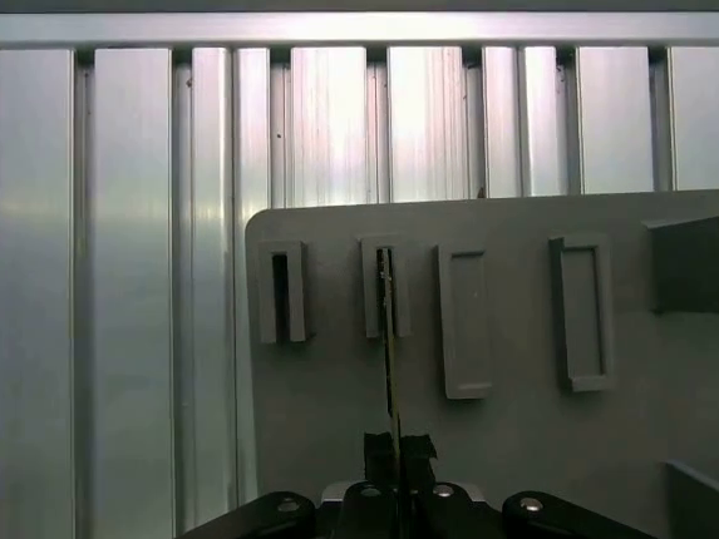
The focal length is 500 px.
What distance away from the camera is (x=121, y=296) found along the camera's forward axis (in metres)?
0.20

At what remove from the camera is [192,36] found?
0.666 ft

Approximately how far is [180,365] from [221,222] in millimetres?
60

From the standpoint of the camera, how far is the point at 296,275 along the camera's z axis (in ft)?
0.56

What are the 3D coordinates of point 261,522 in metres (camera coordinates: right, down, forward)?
(-0.020, 0.051, 0.099)

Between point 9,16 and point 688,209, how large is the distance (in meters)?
0.29

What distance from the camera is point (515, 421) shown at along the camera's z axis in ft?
0.63

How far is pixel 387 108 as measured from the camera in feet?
0.68

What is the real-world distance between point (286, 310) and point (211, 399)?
0.06m

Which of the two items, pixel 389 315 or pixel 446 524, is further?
pixel 389 315

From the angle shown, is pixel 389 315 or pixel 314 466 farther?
pixel 314 466

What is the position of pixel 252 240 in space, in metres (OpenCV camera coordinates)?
(-0.041, -0.011, 0.194)

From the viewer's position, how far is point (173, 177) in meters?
0.20

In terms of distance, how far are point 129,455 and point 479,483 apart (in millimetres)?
139

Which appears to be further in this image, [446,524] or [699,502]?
[699,502]

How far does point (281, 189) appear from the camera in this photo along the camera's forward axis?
204 millimetres

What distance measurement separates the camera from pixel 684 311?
180mm

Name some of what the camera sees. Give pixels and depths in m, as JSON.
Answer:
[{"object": "slatted aluminium table", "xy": [116, 272], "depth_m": 0.200}, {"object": "fixture plate", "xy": [518, 459], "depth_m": 0.193}]
